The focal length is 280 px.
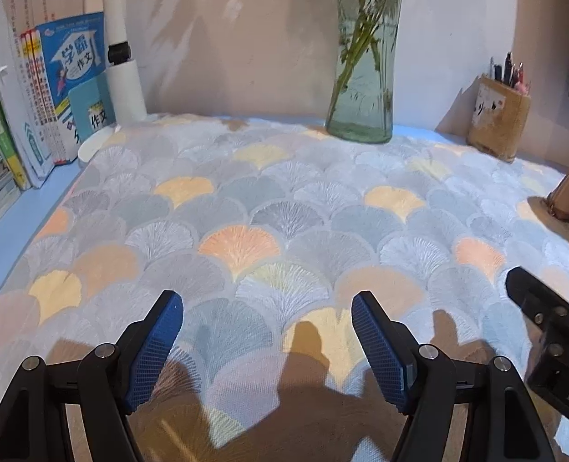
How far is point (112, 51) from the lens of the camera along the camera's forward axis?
0.852ft

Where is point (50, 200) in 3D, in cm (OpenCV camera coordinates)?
(-26.9, -3.3, 23.8)

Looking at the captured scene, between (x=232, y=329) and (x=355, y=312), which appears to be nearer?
(x=355, y=312)

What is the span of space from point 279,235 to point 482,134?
36.1 centimetres

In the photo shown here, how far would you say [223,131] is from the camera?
32.2cm

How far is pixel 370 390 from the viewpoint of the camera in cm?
12.0

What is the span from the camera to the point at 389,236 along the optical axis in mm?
201

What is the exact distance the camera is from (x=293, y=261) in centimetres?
18.2

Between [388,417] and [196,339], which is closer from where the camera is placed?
[388,417]

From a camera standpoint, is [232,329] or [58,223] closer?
[232,329]

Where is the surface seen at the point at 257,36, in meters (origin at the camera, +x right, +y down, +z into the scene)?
(-0.032, -0.266, 0.315)

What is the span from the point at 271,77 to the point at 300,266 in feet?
0.988

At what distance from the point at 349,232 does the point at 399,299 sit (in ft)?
0.210

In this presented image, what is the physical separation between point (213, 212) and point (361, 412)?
0.567ft

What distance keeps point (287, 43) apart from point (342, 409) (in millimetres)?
401

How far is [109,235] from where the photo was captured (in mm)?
189

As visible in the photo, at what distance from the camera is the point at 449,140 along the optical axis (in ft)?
1.201

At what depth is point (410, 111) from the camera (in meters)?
0.376

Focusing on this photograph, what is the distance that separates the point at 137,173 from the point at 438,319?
28.6cm

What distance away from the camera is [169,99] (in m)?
0.376

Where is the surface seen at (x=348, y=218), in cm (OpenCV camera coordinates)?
(5.0, -0.9, 21.4)

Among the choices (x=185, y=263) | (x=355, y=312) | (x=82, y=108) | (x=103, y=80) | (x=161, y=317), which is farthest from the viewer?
(x=103, y=80)

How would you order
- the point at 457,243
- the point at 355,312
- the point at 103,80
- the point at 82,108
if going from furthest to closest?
the point at 103,80 → the point at 82,108 → the point at 457,243 → the point at 355,312
